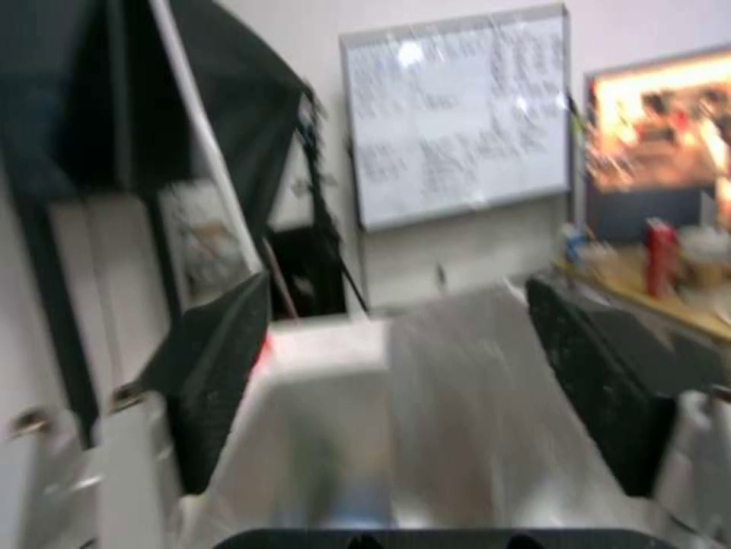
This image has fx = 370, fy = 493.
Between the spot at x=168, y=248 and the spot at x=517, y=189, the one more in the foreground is the spot at x=168, y=248.
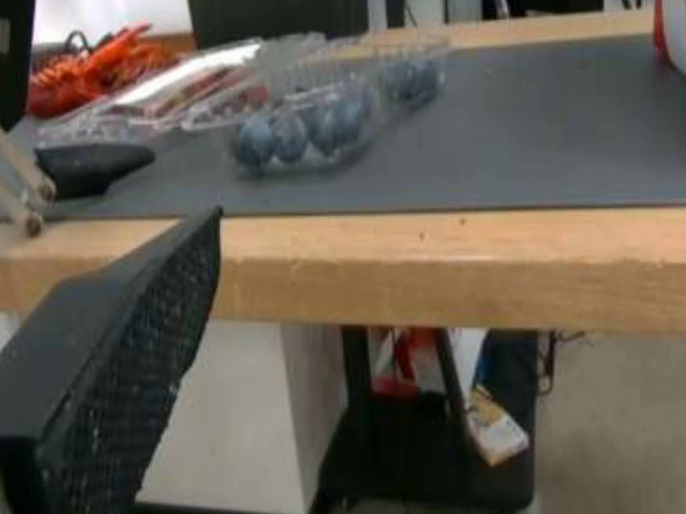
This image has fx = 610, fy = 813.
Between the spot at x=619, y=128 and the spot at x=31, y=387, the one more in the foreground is the spot at x=31, y=387.
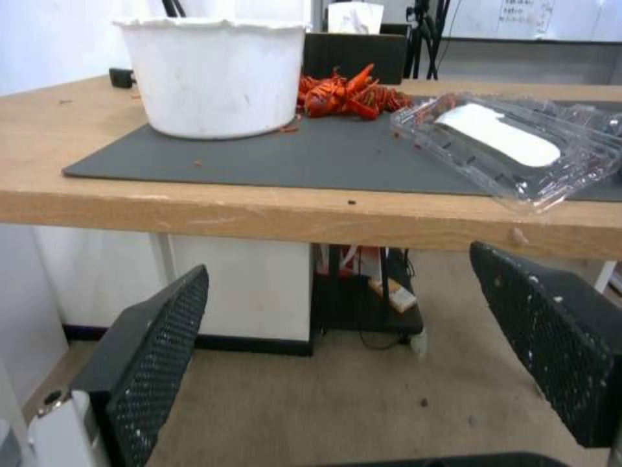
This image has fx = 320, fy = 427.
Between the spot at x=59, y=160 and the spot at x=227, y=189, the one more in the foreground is the spot at x=227, y=189.
